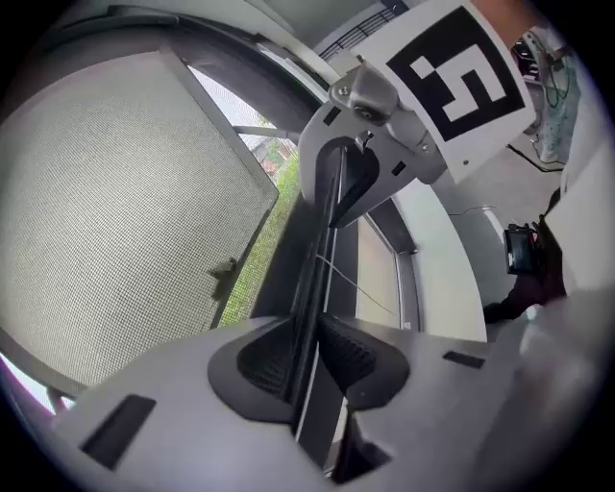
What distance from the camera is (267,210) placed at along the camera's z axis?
1.679 ft

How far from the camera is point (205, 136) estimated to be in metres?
0.34

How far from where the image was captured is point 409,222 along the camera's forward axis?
0.82 meters

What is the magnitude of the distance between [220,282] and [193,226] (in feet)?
0.54

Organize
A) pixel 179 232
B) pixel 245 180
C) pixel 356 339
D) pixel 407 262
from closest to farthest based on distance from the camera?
pixel 356 339 < pixel 179 232 < pixel 245 180 < pixel 407 262

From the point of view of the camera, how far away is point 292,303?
0.374 ft

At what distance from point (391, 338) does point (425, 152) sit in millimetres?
120

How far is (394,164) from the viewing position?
0.319 ft

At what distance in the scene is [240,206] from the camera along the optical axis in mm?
459

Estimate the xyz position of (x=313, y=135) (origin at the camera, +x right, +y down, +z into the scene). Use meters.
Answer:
(0.007, -0.091, 0.103)

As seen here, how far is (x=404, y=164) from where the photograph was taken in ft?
0.31

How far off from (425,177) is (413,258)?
79.3 centimetres

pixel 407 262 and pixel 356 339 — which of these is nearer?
pixel 356 339

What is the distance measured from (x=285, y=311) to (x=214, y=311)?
323 mm

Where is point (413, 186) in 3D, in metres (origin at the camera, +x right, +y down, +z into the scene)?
(0.858, -0.458, 0.945)

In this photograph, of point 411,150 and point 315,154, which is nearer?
point 411,150

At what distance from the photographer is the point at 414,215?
823 mm
